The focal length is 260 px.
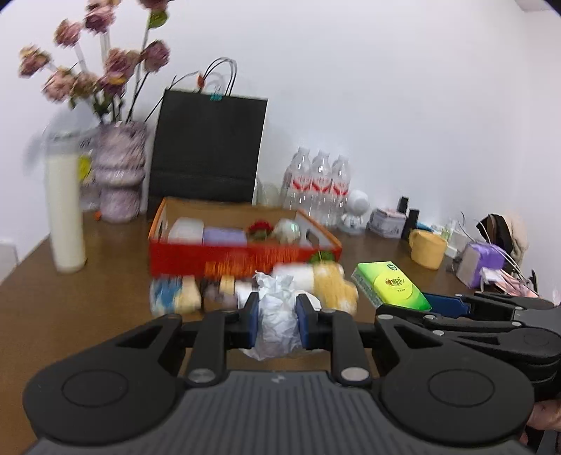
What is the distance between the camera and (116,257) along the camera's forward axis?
0.42m

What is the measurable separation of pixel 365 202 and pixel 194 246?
0.57 metres

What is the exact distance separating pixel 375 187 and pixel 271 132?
40.1 centimetres

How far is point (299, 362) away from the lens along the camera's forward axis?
28.2cm

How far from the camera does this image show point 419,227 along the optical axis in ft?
2.84

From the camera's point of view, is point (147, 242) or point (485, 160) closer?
point (147, 242)

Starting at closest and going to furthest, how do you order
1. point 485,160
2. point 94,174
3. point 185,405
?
point 185,405
point 94,174
point 485,160

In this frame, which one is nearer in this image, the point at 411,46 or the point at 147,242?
the point at 147,242

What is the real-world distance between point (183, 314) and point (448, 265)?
29.07 inches

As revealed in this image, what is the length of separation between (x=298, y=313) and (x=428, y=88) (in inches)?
39.52

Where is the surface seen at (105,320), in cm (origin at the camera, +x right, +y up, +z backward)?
(-22.7, -11.0, -27.3)

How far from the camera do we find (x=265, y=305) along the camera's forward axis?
0.412 feet

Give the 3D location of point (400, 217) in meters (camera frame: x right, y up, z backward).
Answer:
(0.415, 0.062, -0.830)

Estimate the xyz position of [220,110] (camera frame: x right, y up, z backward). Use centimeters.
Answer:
(-13.7, 29.1, -54.6)

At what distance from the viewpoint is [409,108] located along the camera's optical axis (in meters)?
0.75

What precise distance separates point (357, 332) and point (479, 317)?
0.547 ft

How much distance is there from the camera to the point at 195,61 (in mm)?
555

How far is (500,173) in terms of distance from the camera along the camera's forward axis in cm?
100.5

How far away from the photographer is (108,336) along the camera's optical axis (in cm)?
25.0

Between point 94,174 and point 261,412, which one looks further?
point 94,174

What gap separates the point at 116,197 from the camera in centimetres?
54.0

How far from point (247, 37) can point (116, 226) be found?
0.60 metres

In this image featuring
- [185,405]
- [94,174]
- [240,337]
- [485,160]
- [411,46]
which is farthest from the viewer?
[485,160]
